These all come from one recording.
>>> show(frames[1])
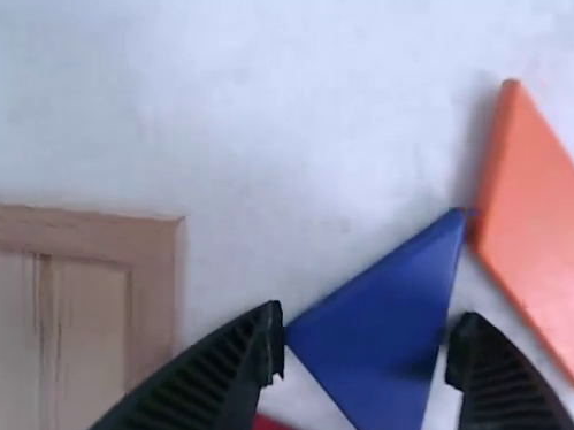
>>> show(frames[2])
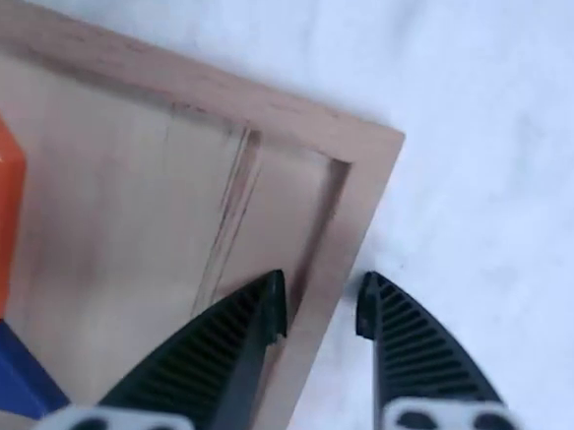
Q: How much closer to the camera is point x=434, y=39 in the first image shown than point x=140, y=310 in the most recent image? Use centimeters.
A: 3.9 centimetres
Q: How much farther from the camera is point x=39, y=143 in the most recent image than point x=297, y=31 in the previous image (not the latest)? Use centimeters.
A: 2.1 centimetres
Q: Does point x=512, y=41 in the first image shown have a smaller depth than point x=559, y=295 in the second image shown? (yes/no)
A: Yes
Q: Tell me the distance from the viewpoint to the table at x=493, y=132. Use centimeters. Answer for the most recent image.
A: 11.2 centimetres
